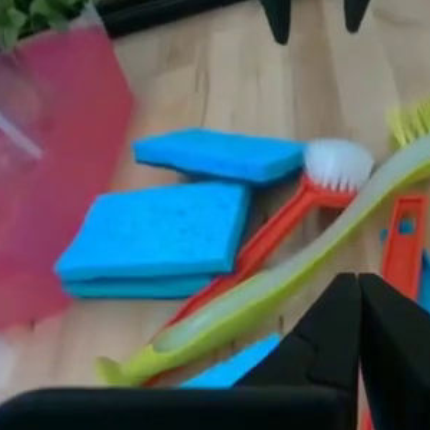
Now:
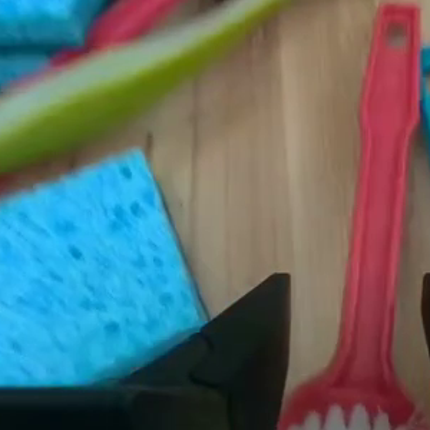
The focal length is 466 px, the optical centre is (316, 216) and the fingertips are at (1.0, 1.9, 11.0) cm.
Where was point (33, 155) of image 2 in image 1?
[207, 351]
